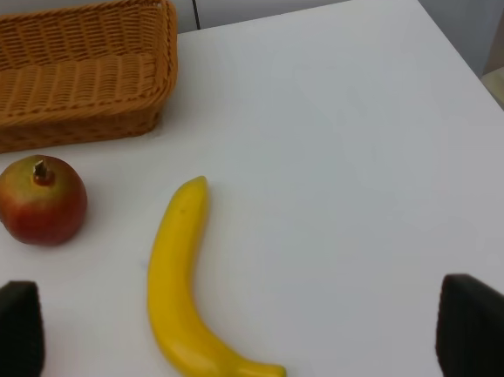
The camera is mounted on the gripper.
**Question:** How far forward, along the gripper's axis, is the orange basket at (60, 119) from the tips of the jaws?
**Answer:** 0.363 m

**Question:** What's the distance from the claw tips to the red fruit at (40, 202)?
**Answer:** 0.327 m

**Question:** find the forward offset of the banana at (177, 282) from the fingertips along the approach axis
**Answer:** 0.233 m

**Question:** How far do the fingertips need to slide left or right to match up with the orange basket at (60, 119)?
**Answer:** 0.151 m left

